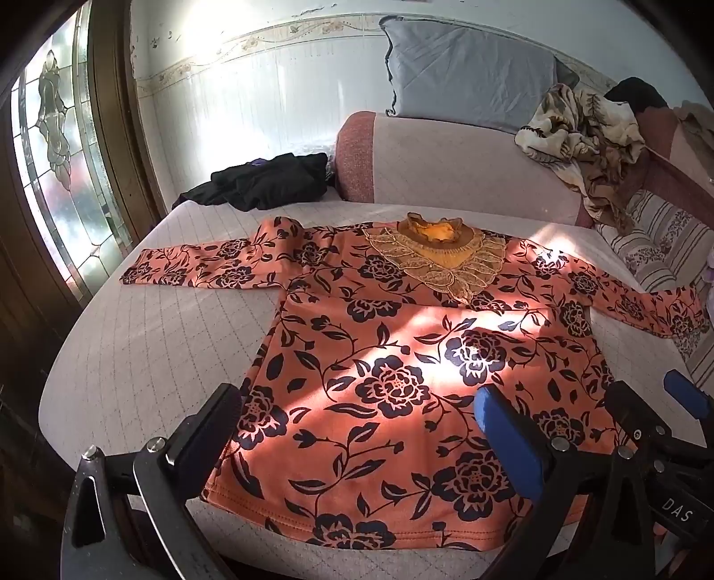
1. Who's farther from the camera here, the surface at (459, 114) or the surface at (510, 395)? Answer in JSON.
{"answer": "surface at (459, 114)"}
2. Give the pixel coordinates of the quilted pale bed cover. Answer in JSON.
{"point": [170, 339]}
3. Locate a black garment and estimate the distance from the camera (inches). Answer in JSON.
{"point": [268, 183], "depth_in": 22.5}
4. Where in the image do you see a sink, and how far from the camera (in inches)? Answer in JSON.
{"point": null, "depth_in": null}
